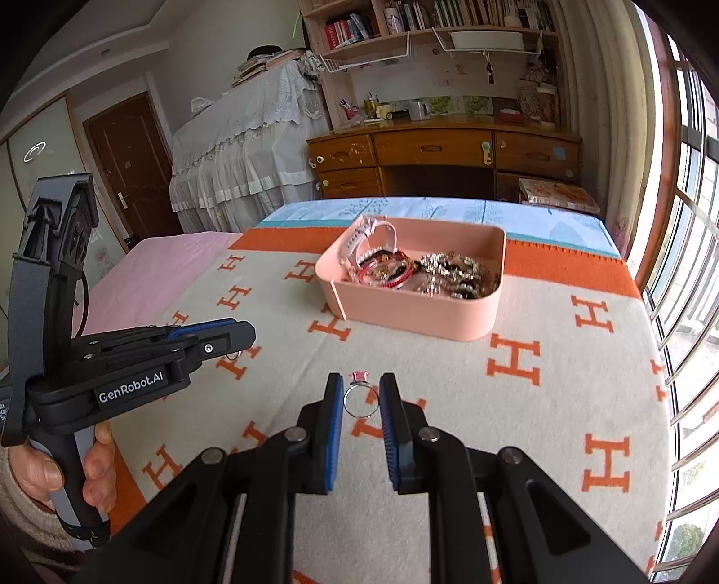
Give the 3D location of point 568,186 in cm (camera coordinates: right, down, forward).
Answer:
(68.2, -40.6, 64.3)

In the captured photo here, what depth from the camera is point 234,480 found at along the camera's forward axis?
6.2 cm

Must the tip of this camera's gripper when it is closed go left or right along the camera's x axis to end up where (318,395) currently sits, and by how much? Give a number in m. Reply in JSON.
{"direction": "left", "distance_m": 0.036}

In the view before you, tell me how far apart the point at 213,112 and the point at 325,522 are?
2158 mm

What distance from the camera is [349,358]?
23.8 centimetres

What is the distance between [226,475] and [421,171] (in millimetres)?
1436

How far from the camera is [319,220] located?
47.7 cm

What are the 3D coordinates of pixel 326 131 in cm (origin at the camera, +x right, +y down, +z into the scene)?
(-18.7, -99.0, 128.7)

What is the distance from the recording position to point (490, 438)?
0.515 ft

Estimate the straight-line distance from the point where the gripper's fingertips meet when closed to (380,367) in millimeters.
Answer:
96

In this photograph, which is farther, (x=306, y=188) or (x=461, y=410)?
(x=306, y=188)

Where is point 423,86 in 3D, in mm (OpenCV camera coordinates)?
(342, -1214, 1100)

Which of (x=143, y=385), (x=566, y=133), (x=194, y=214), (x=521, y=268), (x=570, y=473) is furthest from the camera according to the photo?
(x=194, y=214)

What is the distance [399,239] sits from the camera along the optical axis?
33.1 centimetres

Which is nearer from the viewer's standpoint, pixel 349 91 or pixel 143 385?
pixel 143 385

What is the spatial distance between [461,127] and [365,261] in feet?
2.79

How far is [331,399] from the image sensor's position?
103 mm

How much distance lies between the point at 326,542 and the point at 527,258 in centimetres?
34.1

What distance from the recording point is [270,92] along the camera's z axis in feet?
3.49

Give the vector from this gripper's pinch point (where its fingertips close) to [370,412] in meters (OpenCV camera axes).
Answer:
(0.006, 0.040, 0.065)

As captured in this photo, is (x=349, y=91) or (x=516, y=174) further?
(x=349, y=91)

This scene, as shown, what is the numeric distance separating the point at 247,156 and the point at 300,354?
1406mm

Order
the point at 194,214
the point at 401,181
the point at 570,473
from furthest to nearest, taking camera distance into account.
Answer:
1. the point at 194,214
2. the point at 401,181
3. the point at 570,473

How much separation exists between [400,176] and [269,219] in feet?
2.84

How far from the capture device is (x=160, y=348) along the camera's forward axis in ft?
0.33

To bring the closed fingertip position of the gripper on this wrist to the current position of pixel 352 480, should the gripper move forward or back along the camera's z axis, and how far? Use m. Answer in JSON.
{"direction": "forward", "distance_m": 0.030}

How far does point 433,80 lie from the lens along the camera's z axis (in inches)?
41.33
